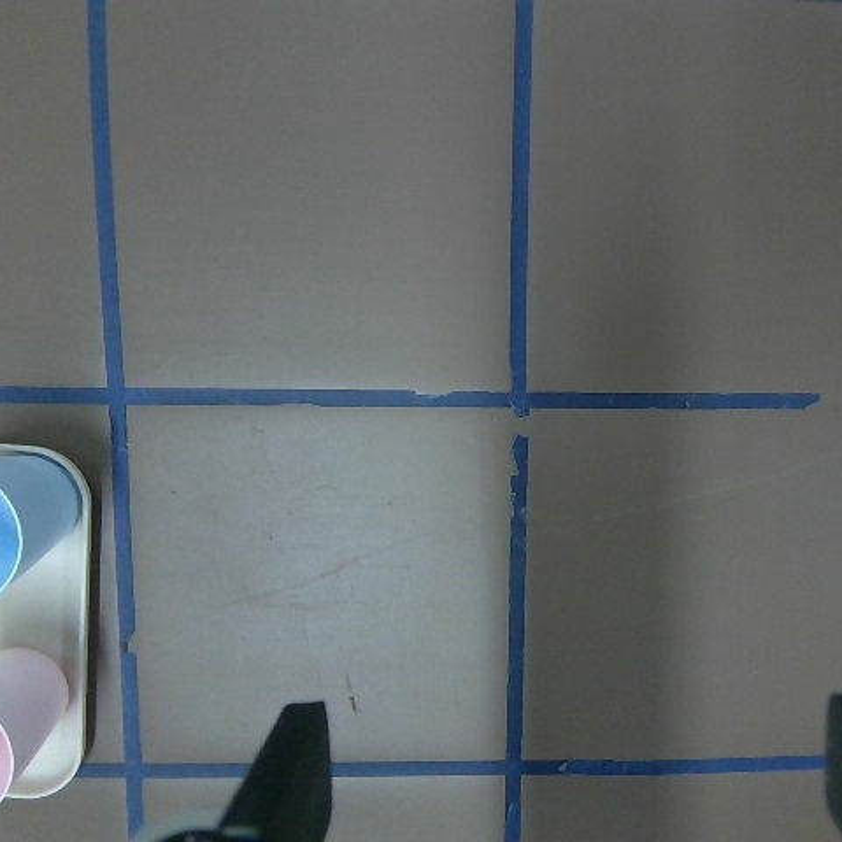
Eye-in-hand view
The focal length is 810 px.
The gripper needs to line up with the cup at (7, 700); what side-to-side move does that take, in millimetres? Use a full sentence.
To line the gripper up with the cup at (7, 700), it needs to move 286 mm left.
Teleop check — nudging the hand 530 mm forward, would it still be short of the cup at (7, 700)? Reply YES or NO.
NO
